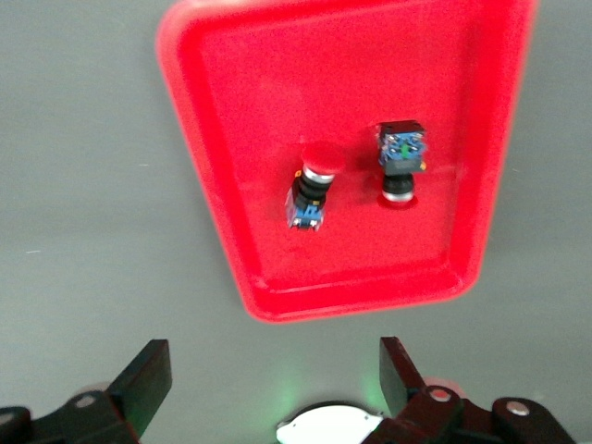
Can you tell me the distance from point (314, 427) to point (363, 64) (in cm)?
54.0

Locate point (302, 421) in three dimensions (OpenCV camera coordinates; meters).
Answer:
(0.005, 0.324, 0.591)

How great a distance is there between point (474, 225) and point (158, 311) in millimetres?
375

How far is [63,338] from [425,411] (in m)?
0.504

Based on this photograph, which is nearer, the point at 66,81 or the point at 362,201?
the point at 66,81

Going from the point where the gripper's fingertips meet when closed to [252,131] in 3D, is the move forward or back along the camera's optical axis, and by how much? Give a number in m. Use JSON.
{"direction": "forward", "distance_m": 0.151}

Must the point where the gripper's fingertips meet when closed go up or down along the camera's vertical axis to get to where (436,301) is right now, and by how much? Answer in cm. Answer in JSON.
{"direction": "down", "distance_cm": 3.5}

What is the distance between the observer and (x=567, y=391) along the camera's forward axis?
610 millimetres

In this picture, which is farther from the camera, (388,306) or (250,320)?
(250,320)

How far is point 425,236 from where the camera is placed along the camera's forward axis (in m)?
0.397

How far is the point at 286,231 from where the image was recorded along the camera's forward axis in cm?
38.3

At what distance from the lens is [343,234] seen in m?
0.389

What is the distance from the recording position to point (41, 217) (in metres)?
0.353

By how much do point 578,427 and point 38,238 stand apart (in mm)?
948

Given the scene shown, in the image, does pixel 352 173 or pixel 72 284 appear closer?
pixel 352 173

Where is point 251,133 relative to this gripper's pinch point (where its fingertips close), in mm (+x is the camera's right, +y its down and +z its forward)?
(-32, -144, 152)

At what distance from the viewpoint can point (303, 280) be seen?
1.400ft

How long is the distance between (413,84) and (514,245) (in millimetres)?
239

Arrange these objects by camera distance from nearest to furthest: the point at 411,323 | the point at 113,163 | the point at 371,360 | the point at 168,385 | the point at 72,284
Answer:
the point at 168,385, the point at 113,163, the point at 72,284, the point at 411,323, the point at 371,360

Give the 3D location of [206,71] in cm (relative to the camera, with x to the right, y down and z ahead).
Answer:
(-7.2, -12.1, 28.0)

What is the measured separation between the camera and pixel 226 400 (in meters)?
0.567

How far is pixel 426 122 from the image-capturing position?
32.0 centimetres

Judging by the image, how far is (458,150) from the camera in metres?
0.338

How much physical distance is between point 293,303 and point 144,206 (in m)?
0.197

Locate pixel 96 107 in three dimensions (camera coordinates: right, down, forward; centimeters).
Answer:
(-16.8, -9.8, 29.6)

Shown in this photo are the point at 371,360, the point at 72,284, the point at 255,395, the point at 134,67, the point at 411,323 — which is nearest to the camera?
the point at 134,67

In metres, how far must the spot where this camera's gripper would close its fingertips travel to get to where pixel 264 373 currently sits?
0.399
